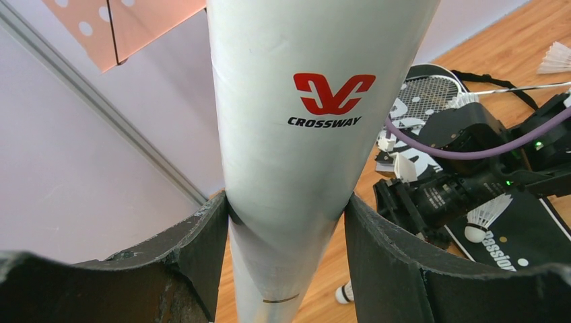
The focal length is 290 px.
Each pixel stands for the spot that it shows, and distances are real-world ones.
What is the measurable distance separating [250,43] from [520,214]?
19.64 inches

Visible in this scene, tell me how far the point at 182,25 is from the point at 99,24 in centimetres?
24.9

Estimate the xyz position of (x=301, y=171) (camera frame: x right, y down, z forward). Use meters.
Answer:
(0.004, 0.003, 0.101)

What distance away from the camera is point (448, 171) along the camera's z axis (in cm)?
32.4

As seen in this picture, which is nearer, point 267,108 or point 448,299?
point 448,299

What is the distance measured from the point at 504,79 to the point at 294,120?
2.473 ft

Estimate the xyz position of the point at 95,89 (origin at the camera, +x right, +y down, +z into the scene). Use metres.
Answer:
(-0.449, -0.173, 0.662)

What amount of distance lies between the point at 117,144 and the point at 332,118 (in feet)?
2.335

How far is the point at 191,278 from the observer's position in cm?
8.3

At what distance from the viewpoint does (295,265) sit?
142 millimetres

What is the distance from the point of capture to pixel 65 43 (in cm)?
60.5

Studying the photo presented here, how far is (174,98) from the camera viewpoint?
722 millimetres

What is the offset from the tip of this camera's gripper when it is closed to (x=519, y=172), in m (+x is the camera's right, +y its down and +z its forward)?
(0.231, -0.009, 0.139)

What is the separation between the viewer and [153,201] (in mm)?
670

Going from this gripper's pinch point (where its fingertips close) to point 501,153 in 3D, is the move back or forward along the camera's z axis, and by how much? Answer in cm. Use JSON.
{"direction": "forward", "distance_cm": 13.1}

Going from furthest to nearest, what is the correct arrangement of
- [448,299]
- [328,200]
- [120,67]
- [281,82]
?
1. [120,67]
2. [328,200]
3. [281,82]
4. [448,299]

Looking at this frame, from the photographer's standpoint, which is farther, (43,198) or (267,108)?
(43,198)

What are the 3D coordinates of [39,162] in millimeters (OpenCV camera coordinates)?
(-393, -3, 449)

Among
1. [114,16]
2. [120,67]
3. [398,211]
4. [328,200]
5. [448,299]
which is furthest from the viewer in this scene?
[120,67]

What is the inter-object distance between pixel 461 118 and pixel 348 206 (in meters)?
0.228

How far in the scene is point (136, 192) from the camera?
0.633 metres

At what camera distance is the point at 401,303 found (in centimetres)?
7.2

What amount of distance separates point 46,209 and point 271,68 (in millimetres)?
497

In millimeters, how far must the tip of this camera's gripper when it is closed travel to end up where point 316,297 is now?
412

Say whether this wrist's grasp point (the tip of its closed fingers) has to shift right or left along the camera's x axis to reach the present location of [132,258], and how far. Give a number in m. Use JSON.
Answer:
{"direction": "left", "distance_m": 0.036}

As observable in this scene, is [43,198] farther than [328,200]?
Yes

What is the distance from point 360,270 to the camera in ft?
0.364
